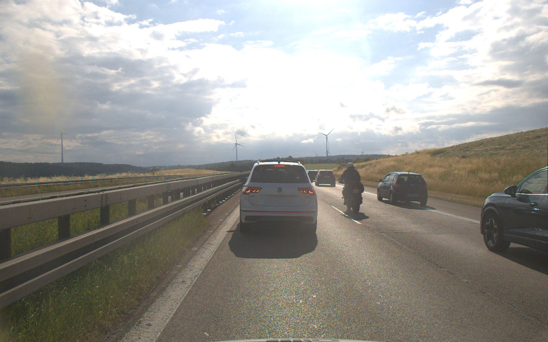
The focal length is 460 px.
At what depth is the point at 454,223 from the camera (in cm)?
1352

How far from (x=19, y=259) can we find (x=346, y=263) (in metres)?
4.83

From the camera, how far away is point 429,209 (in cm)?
1826

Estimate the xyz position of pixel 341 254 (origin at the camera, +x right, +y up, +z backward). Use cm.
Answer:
(113, -147, -822)

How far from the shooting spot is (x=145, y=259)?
6634mm

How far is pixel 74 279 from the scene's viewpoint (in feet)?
16.1

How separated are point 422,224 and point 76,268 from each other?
10533 millimetres

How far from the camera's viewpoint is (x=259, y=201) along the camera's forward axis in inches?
398

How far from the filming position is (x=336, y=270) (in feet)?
22.4

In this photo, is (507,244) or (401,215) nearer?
(507,244)

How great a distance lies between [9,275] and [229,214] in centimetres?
1162

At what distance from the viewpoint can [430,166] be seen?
2445 inches

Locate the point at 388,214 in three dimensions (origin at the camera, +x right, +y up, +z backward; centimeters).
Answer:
(380, -152, -1597)

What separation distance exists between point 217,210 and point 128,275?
1140cm

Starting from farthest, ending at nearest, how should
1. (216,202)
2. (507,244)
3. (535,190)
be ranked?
(216,202)
(507,244)
(535,190)

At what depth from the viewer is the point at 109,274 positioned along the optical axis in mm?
5330

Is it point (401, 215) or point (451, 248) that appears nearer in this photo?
point (451, 248)

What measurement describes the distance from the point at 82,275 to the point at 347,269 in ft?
12.2

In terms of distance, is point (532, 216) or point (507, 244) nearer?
point (532, 216)

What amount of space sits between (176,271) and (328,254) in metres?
2.88

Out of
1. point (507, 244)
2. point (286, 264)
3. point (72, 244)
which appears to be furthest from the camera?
point (507, 244)

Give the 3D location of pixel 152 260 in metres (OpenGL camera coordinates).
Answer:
(-1.84, -1.30, -6.76)

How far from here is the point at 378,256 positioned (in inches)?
318
